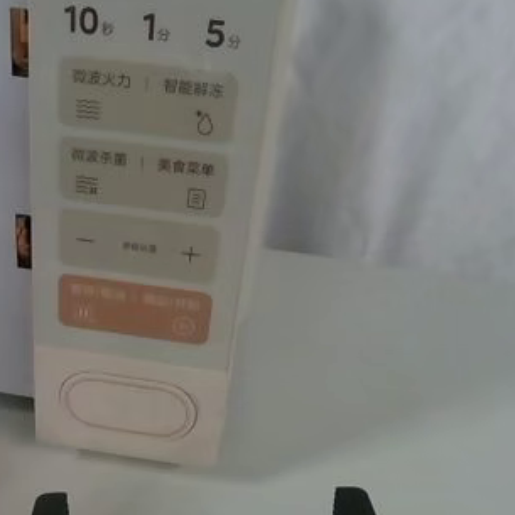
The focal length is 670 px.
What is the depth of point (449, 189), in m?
0.57
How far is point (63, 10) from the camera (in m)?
0.21
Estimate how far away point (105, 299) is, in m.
0.25
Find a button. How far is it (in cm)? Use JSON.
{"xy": [127, 406], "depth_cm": 27.8}
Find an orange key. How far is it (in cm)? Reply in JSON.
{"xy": [134, 316], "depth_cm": 25.6}
